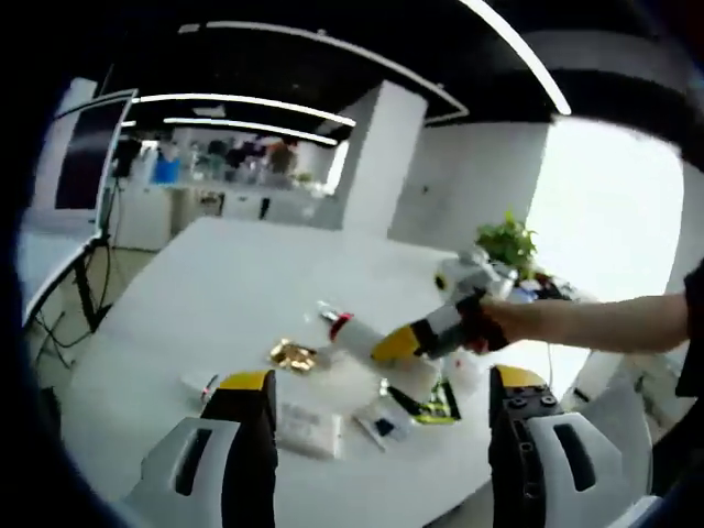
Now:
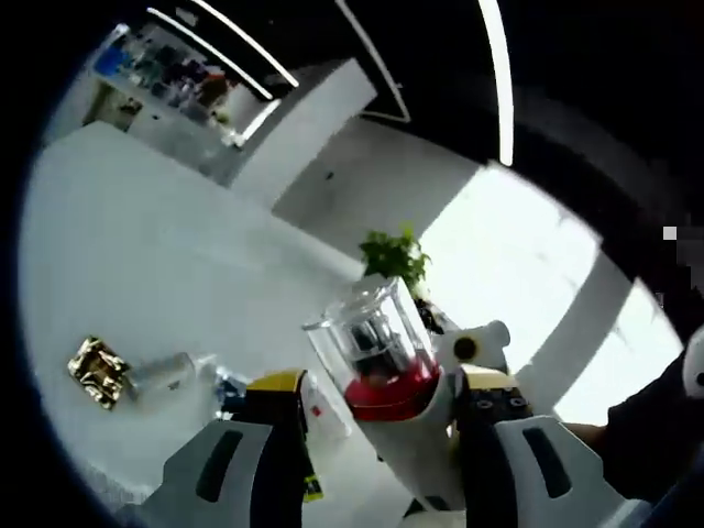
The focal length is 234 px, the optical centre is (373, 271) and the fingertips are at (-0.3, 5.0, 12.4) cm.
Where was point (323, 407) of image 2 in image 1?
[461, 359]
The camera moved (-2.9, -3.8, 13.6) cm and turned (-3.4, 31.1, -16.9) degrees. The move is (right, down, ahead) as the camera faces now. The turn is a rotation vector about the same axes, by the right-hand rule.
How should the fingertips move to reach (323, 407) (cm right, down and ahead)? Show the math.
In image 1: (461, 359)
Lens distortion: too large to triangulate
Depth by eye ~ 26.6 cm
Right of the camera ~ -6.6 cm
Down from the camera ~ 18.0 cm
Offset = (right, down, depth) - fingertips = (-6.6, 18.0, 26.6) - (-0.3, 5.0, 12.4) = (-6.3, 13.0, 14.2) cm
Is that point where the fingertips would close? no
